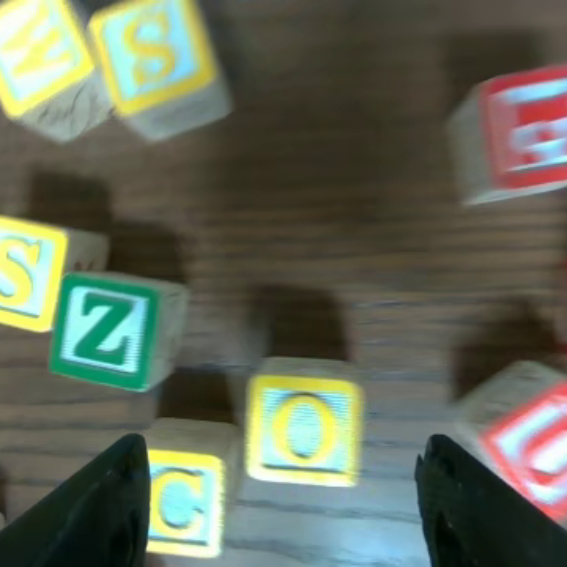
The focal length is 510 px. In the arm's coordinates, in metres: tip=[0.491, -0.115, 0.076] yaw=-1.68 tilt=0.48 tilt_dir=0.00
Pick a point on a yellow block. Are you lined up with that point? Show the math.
Yellow block: pixel (304, 408)
Spot straight below the gripper: (285, 410)
Offset right in the picture ≈ 0.005 m
Offset up in the picture ≈ 0.001 m
Picture right, in the arm's axes = (cos(yaw), sin(yaw)) = (cos(-1.68), sin(-1.68)) = (-0.109, -0.994)
Picture up, in the arm's axes = (-sin(yaw), cos(yaw)) = (0.994, -0.109)
Move = offset right × picture right + offset up × picture up = 0.005 × (-0.109, -0.994) + 0.001 × (0.994, -0.109) = (0.000, -0.005) m
Target = tip + move = (0.491, -0.115) + (0.000, -0.005) = (0.491, -0.120) m
Length of the move = √(0.000² + (-0.005)²) = 0.005 m
Lined up (within 0.02 m)? 0.005 < 0.02, so yes
